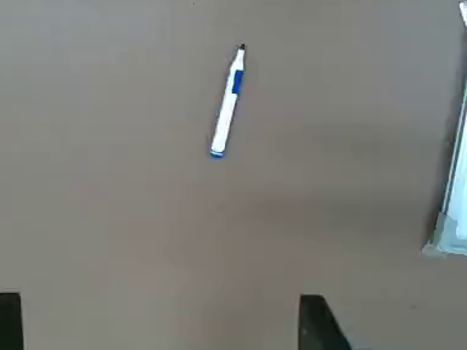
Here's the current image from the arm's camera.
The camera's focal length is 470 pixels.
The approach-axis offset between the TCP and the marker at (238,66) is 41.2 cm.
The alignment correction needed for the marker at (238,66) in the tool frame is 6.0 cm right and 9.6 cm up.
